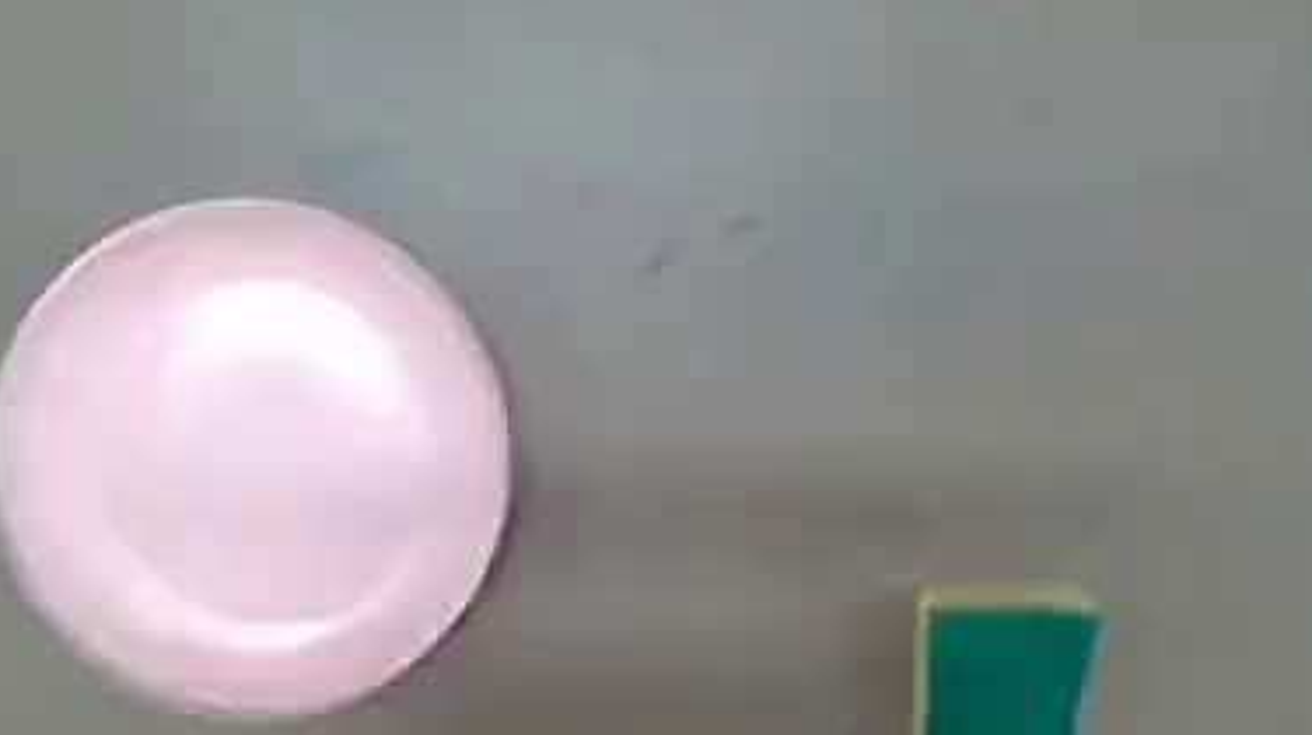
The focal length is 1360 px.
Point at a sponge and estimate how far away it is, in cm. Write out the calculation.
Pixel: (1002, 729)
Edge pixels: (911, 708), (1082, 722)
Size in the image = sqrt((1082 - 911)**2 + (722 - 708)**2) = 172 px
True size ~ 6.9 cm
Depth = focal length * true size / size in the image = 1360 * 6.9 / 172 = 54.6 cm
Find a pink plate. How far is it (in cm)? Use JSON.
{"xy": [250, 460], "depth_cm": 53.8}
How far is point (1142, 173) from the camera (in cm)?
52.3
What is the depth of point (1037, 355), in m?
0.54
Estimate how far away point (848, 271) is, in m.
0.53
